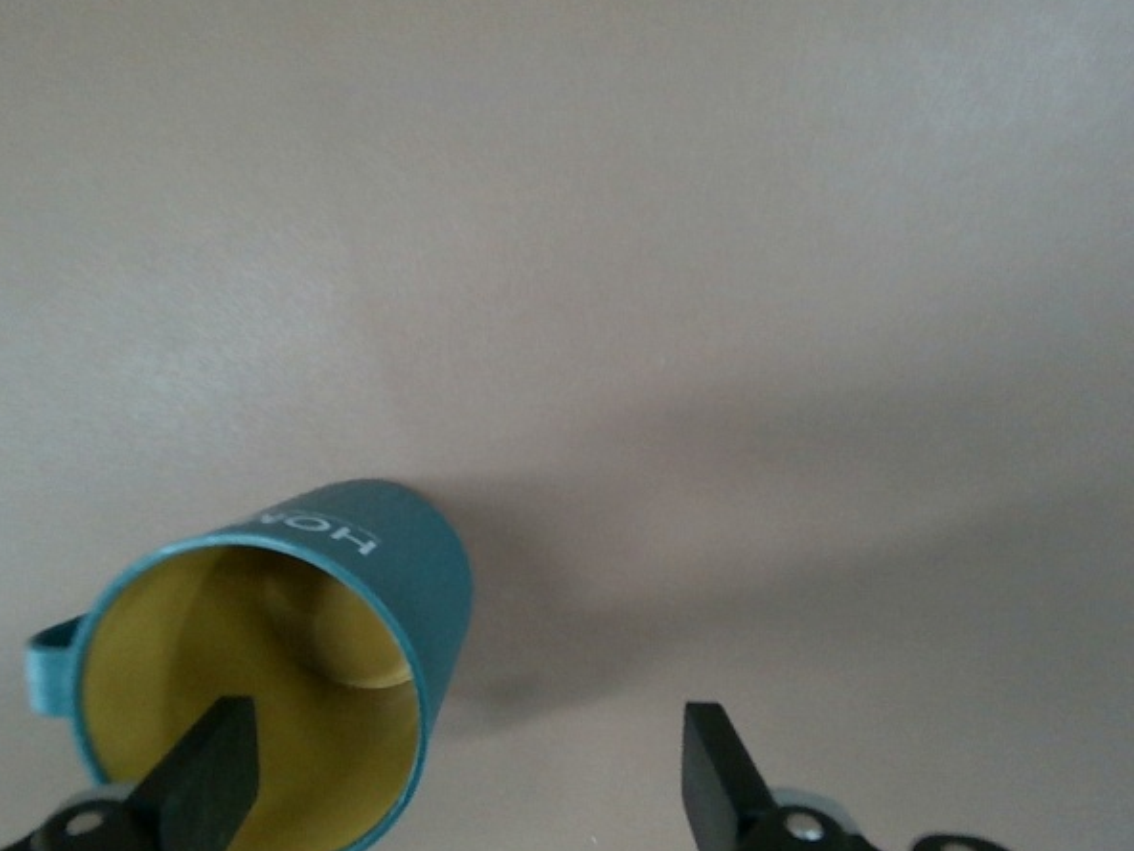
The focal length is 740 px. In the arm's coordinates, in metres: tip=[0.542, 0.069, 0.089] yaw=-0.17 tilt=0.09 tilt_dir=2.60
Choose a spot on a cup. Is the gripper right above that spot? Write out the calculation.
Cup: pixel (322, 608)
Where the gripper would land: (514, 600)
Gap right in the picture ≈ -0.067 m
Gap up in the picture ≈ -0.002 m
Picture right, in the arm's axes = (cos(yaw), sin(yaw)) = (cos(-0.17), sin(-0.17)) = (0.986, -0.169)
Picture up, in the arm's axes = (-sin(yaw), cos(yaw)) = (0.169, 0.986)
Move = gap right · picture right + gap up · picture up = -0.067 · (0.986, -0.169) + (-0.002) · (0.169, 0.986) = (-0.066, 0.009) m
New position = tip + move = (0.542, 0.069) + (-0.066, 0.009) = (0.476, 0.078) m
Distance to move = √((-0.066)² + 0.009²) = 0.067 m
Lined up (within 0.02 m)? 0.067 ≥ 0.02, so no
